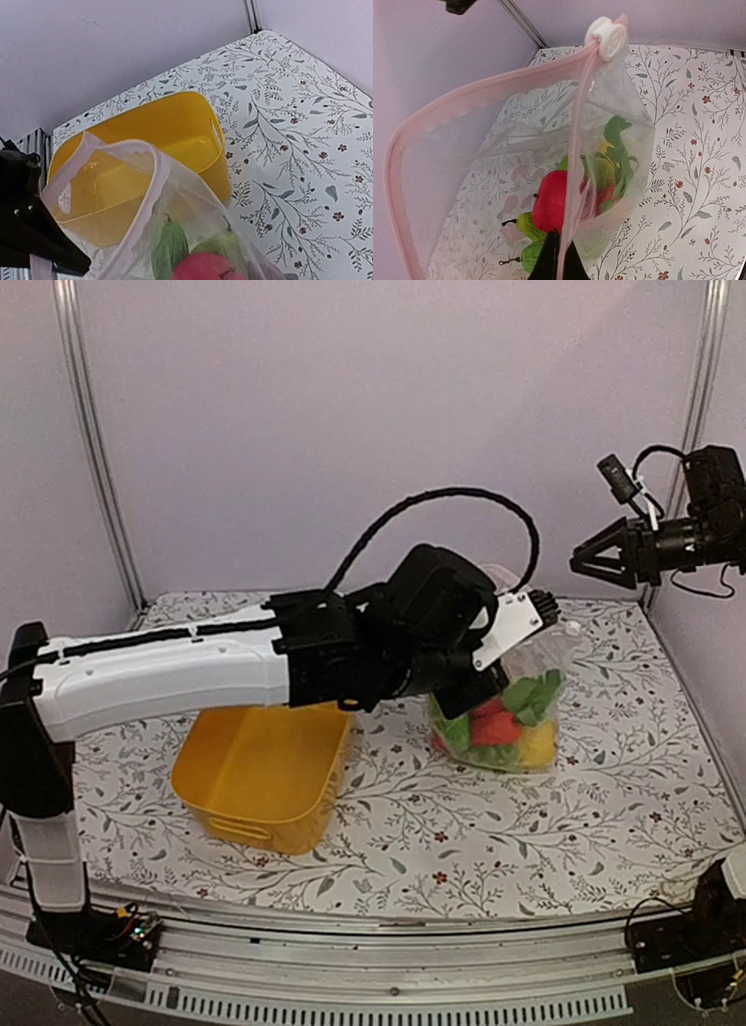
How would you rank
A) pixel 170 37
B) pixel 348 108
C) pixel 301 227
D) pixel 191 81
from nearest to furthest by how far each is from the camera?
pixel 301 227 → pixel 348 108 → pixel 191 81 → pixel 170 37

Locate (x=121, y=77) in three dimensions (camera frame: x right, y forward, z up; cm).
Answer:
(-19.2, 91.7, 18.4)

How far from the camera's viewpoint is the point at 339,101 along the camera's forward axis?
0.61 m

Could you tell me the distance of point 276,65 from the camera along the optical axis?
75.7cm

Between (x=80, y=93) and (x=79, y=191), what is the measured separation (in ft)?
1.32

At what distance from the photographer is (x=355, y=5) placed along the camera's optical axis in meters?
0.51

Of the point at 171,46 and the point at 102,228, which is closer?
the point at 102,228

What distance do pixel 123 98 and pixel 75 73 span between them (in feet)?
0.53

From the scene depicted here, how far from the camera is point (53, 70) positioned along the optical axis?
2.717 ft

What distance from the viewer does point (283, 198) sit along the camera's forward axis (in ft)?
1.63

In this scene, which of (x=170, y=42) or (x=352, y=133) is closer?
(x=352, y=133)

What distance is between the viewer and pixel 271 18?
0.86 metres

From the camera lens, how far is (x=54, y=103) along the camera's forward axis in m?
0.89

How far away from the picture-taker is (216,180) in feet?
1.54

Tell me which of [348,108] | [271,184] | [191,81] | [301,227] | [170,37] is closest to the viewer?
[301,227]

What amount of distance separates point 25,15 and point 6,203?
27.13 inches

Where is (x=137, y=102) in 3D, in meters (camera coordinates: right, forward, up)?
(-0.128, 0.824, 0.098)

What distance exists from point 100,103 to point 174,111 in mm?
413

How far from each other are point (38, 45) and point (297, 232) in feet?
2.50

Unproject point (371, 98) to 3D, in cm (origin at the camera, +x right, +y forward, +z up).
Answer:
(38.5, 58.8, 9.2)

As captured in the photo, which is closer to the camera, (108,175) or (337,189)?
(337,189)

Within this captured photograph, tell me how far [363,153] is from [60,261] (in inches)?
19.91

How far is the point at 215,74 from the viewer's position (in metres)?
0.81
